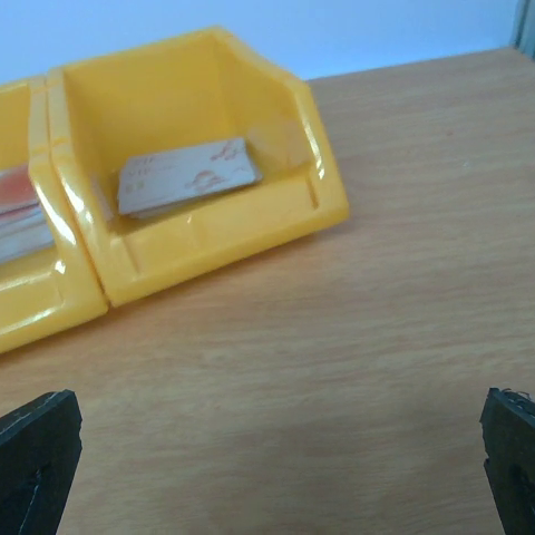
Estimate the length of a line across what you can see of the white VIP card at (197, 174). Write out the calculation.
Actual size ≈ 9.1 cm
Opposite edges: (120, 189), (253, 164)
Size in pixels = sqrt((253 - 120)^2 + (189 - 164)^2) = 135 px
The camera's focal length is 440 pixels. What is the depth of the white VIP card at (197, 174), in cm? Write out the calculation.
Depth = focal length * actual size / size in pixels = 440 * 9.1 / 135 = 29.7 cm
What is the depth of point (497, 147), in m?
0.288
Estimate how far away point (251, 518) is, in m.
0.145
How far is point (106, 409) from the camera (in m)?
0.184
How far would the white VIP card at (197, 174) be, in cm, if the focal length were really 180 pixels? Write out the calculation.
Depth = focal length * actual size / size in pixels = 180 * 9.1 / 135 = 12.1 cm
